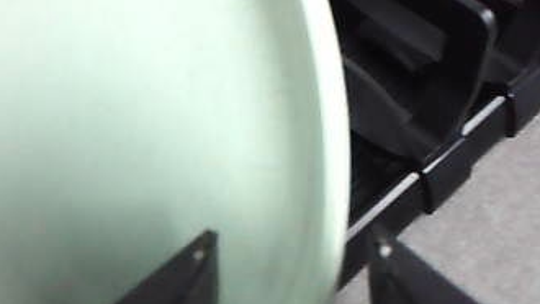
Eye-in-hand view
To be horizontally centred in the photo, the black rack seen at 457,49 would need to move left.
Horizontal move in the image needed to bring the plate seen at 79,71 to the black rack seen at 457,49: right.
